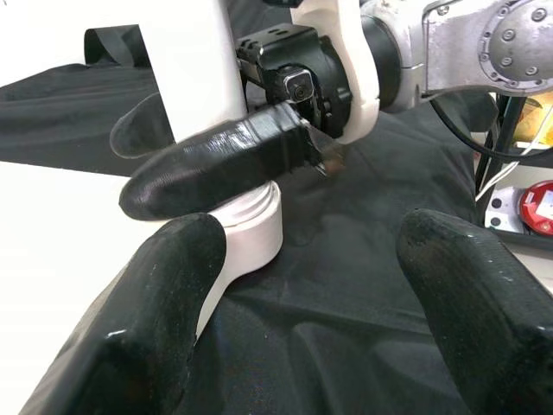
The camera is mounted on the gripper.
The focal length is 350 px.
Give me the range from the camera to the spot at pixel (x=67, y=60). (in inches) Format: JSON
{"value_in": 23.2}
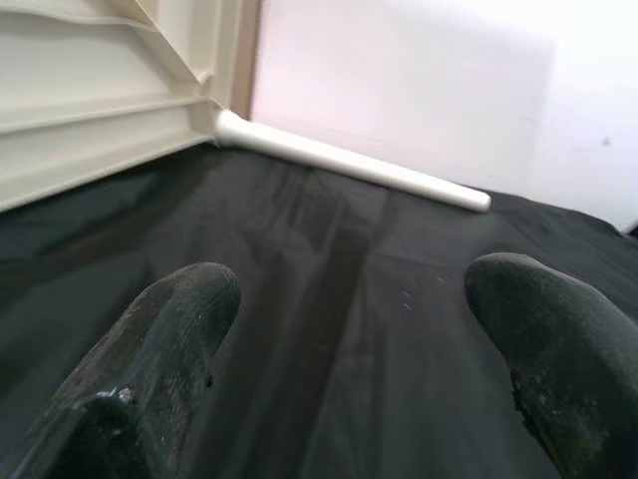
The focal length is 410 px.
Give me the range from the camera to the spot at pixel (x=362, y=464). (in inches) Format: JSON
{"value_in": 6.1}
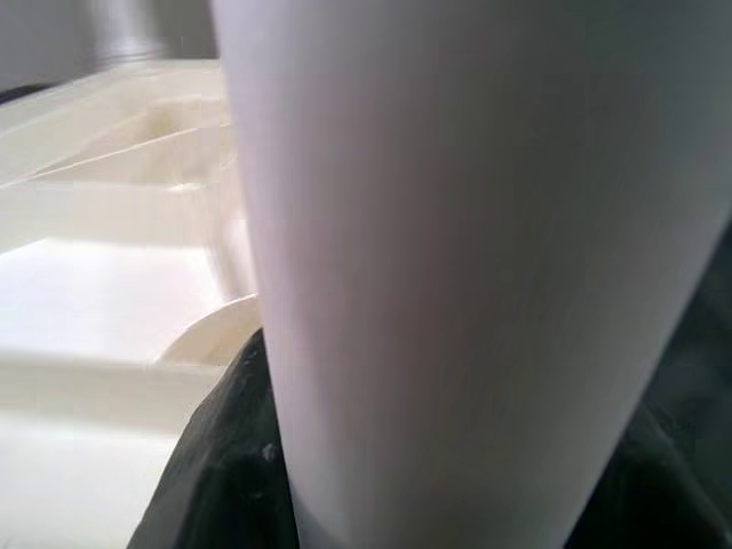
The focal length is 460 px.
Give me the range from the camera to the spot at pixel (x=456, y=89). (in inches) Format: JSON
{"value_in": 1.7}
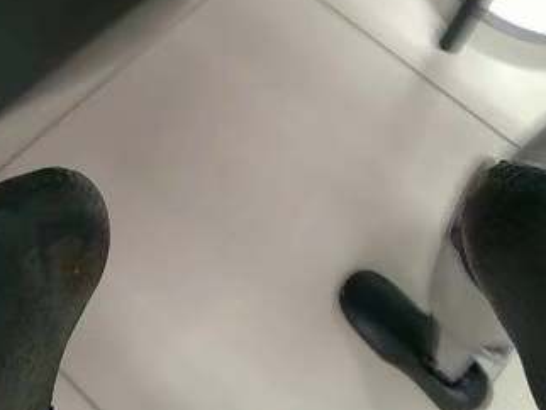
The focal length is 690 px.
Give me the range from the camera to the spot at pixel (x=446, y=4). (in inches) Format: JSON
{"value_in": 34.7}
